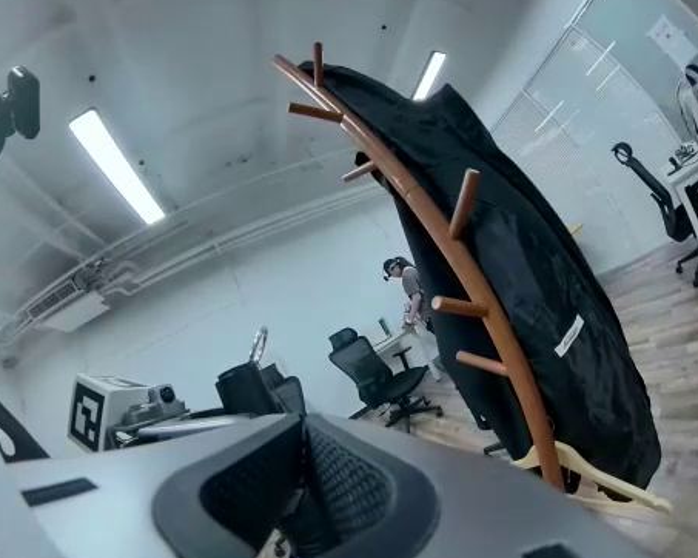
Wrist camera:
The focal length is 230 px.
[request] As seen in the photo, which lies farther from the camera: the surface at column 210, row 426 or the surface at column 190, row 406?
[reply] The surface at column 190, row 406
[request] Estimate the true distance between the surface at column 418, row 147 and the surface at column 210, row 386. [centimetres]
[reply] 312 centimeters
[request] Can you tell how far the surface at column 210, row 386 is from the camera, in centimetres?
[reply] 237 centimeters
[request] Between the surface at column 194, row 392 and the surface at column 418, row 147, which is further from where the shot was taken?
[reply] The surface at column 194, row 392
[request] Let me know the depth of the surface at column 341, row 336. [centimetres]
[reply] 245 centimeters
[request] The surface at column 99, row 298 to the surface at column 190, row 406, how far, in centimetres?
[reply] 184 centimeters
